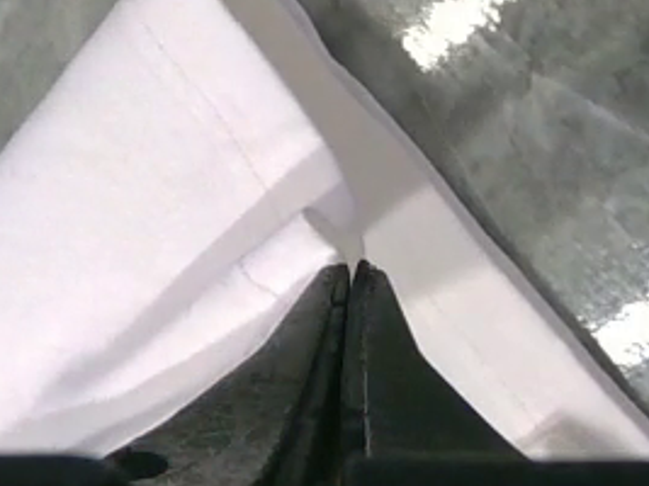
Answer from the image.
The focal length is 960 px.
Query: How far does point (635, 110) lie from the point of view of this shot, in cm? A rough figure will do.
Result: 17 centimeters
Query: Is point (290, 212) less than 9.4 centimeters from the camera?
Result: no
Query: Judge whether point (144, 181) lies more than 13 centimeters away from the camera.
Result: yes
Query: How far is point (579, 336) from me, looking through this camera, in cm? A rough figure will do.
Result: 19 centimeters
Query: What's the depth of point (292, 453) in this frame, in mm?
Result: 83 millimeters
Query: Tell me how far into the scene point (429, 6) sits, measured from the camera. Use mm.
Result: 179 millimeters
